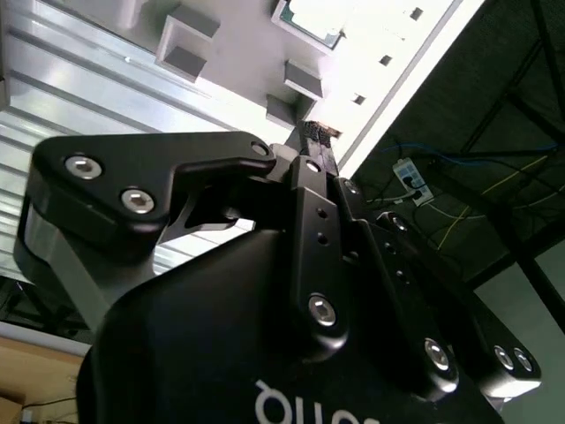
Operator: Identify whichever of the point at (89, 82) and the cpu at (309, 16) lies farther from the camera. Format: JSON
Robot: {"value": "point at (89, 82)"}
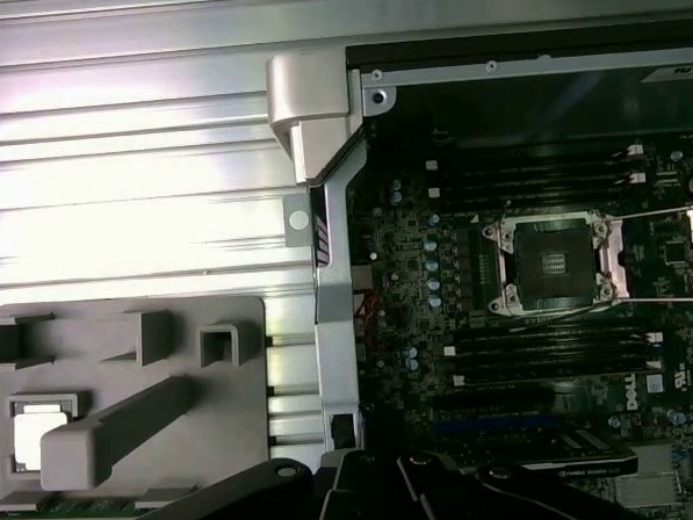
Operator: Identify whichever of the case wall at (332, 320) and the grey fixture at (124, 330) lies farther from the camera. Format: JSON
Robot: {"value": "grey fixture"}
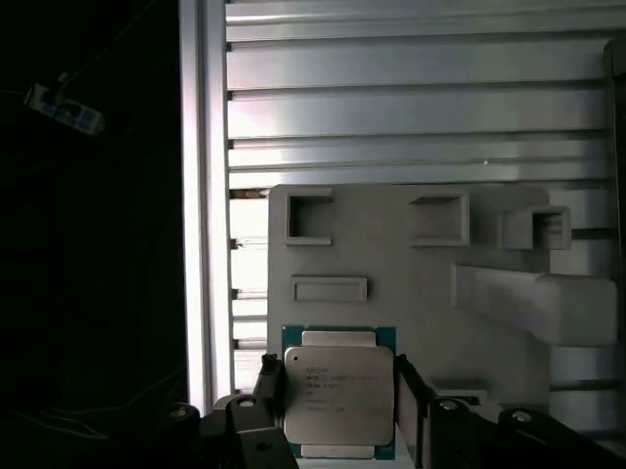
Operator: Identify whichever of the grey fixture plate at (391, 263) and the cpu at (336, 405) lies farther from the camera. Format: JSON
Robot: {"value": "grey fixture plate"}
